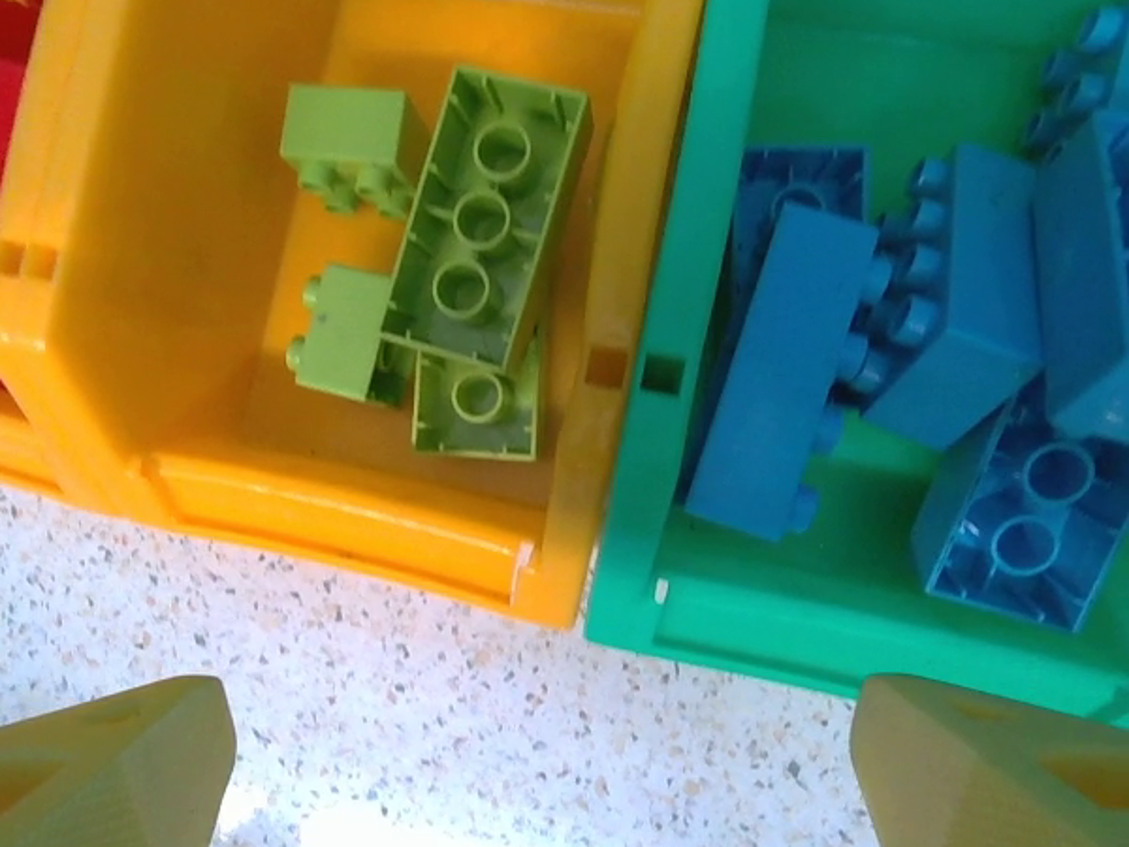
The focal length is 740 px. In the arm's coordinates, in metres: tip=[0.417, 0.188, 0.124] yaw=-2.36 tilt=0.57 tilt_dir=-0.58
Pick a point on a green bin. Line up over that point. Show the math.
Green bin: at (678, 262)
Spot straight below the gripper: (582, 625)
Offset right in the image ≈ 0.021 m
Offset up in the image ≈ 0.067 m
Image right, in the arm's axes = (cos(yaw), sin(yaw)) = (cos(-2.36), sin(-2.36)) = (-0.710, -0.704)
Image up, in the arm's axes = (-sin(yaw), cos(yaw)) = (0.704, -0.710)
Move = offset right * image right + offset up * image up = 0.021 * (-0.710, -0.704) + 0.067 * (0.704, -0.710) = (0.032, -0.062) m
Target = tip + move = (0.417, 0.188) + (0.032, -0.062) = (0.449, 0.126) m
Distance to move = sqrt(0.032^2 + (-0.062)^2) = 0.070 m
Lined up to begin with (within 0.02 m)? 0.070 >= 0.02, so no
